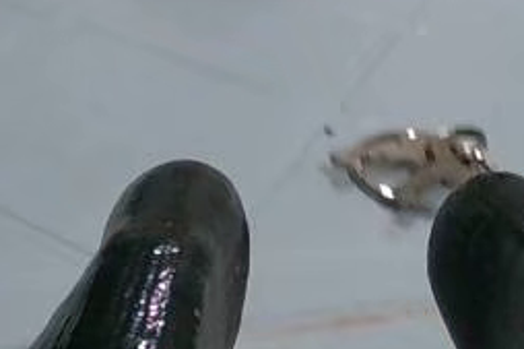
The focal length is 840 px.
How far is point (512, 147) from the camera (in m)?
0.255
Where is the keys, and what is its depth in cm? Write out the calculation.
Pixel: (413, 160)
Edge pixels: (339, 170), (487, 170)
Apparent size = 487 - 339 = 148 px
Actual size ≈ 4.3 cm
Distance from the camera = focal length * actual size / apparent size = 840 * 4.3 / 148 = 24.4 cm
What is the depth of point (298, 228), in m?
0.197
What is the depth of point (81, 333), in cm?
6.6
